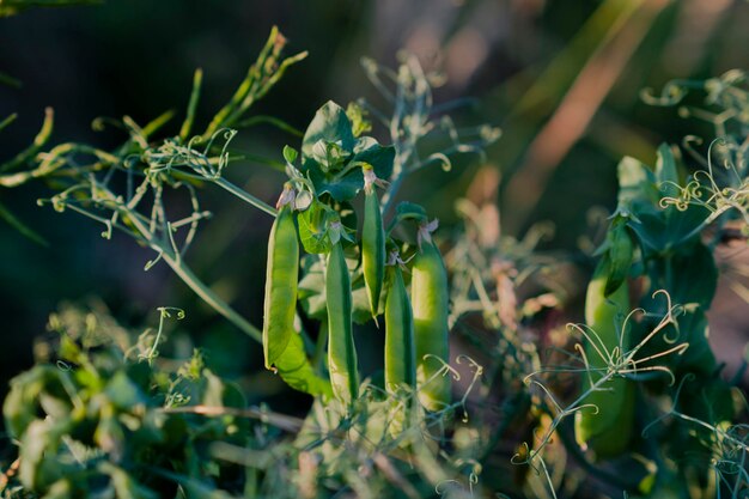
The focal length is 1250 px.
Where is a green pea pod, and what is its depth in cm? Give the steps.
Location: (617, 389)
Opposite edges: (606, 257), (606, 456)
Span in the image = 456 - 257 = 199 px
Actual span ≈ 7.1 cm
Distance = focal length × actual span / span in the image = 1250 × 7.1 / 199 = 44.6 cm
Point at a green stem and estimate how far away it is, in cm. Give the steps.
Location: (198, 284)
Opposite edges: (129, 219), (261, 342)
Span in the image = √((261 - 129)² + (342 - 219)²) = 180 px
Actual span ≈ 6.4 cm
Distance = focal length × actual span / span in the image = 1250 × 6.4 / 180 = 44.4 cm
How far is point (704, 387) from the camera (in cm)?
46.1
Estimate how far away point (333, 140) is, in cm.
41.8
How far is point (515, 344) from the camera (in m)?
0.504
